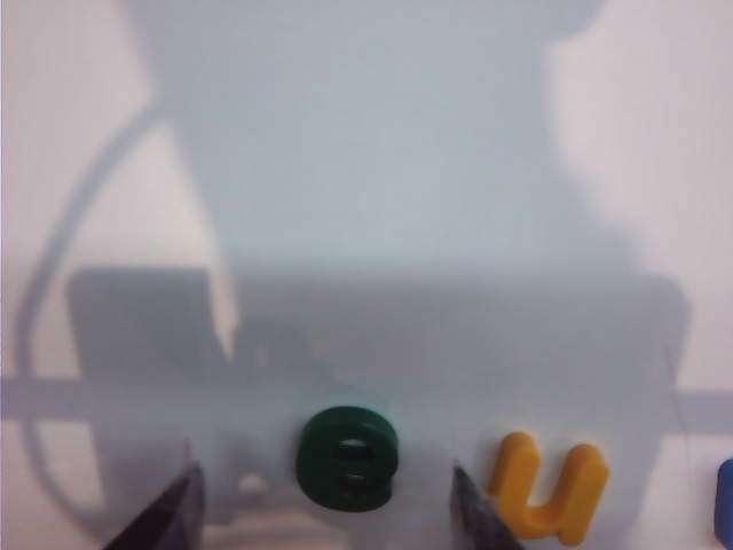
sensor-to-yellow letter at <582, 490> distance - 11.5 centimeters
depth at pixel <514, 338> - 11.0 centimeters
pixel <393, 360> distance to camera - 11.3 centimeters
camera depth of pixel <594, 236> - 10.3 centimeters
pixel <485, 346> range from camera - 11.1 centimeters
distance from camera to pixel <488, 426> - 11.7 centimeters
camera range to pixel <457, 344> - 11.1 centimeters
